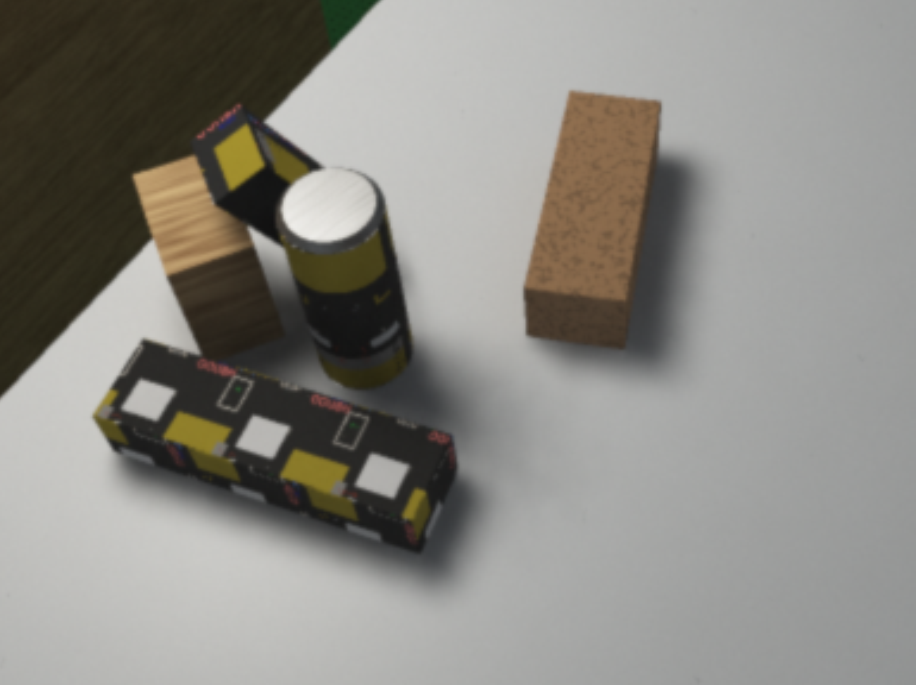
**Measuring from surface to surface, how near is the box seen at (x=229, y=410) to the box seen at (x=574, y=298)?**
9.0 cm

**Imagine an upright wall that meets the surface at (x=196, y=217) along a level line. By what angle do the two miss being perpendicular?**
0°

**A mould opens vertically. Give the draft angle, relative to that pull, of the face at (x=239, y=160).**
63°

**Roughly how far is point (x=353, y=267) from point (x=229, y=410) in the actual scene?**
10.9 cm

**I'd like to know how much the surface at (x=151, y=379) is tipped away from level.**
0°

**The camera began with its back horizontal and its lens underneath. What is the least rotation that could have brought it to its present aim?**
33°

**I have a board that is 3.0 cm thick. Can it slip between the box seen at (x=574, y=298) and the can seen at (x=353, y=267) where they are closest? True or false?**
true

